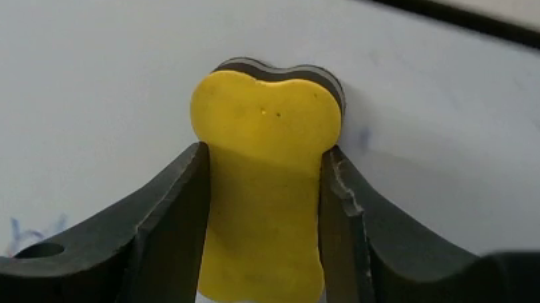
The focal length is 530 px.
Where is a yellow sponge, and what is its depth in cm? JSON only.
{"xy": [267, 122], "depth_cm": 13.5}
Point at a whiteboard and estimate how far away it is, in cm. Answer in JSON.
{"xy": [39, 42], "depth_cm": 16.9}
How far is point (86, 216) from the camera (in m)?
0.177
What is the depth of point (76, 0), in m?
0.162
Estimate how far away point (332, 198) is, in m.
0.108
